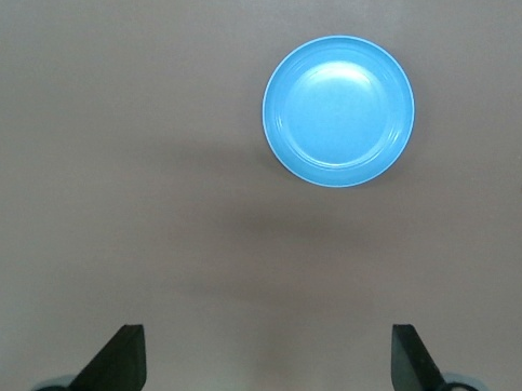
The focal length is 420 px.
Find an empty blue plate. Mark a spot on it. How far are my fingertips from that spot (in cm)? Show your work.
Where the fingertips would meet: pixel (269, 333), depth ≈ 16.4 cm
Empty blue plate: pixel (339, 111), depth ≈ 56.3 cm
Forward = object depth − fingertip depth = 56.3 − 16.4 = 39.9 cm
Right of the fingertips ≈ 6.9 cm
Down from the fingertips ≈ -14.8 cm
Distance = √(forward² + right² + down²) = √(39.9² + 6.9² + (-14.8)²) = 43.1 cm
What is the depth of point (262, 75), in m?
0.562
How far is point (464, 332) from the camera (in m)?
0.643
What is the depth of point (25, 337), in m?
0.673
